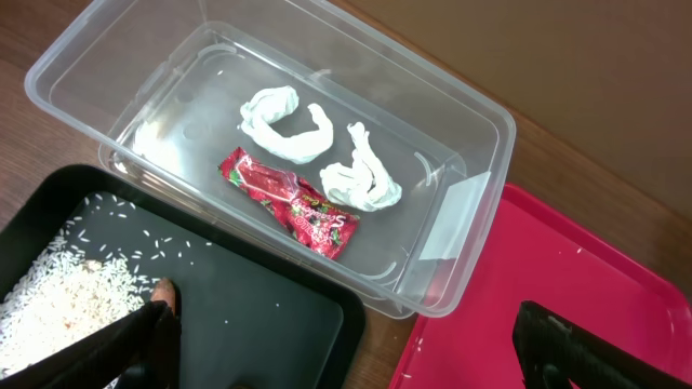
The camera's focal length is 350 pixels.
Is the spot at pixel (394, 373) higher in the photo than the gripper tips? no
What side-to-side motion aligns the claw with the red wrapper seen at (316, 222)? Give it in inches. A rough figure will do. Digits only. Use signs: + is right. -1
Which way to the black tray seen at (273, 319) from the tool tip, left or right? left
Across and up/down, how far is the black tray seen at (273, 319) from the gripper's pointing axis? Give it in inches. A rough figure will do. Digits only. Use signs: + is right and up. (-3, -6)
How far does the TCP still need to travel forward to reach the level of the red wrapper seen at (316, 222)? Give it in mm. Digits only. 208
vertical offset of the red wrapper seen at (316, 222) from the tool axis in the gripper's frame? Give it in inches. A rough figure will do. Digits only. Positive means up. -4
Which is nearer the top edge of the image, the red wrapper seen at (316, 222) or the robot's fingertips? the red wrapper seen at (316, 222)
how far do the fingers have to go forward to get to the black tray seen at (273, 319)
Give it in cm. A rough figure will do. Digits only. 16
